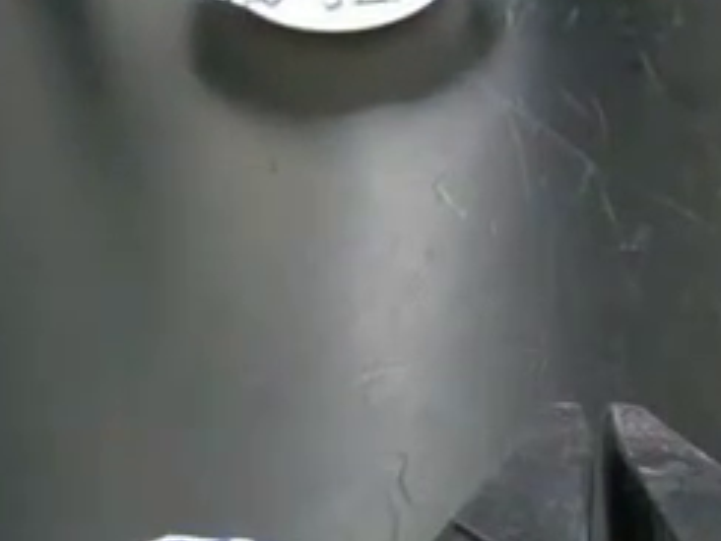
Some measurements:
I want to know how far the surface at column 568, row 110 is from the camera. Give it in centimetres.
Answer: 46.5 cm
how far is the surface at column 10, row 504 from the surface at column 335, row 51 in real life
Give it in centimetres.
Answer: 26.9 cm
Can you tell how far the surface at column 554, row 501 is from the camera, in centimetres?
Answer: 7.7 cm
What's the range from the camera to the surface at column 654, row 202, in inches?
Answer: 16.6 in
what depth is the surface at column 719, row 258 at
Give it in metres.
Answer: 0.397 m
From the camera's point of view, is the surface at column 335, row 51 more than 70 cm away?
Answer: No
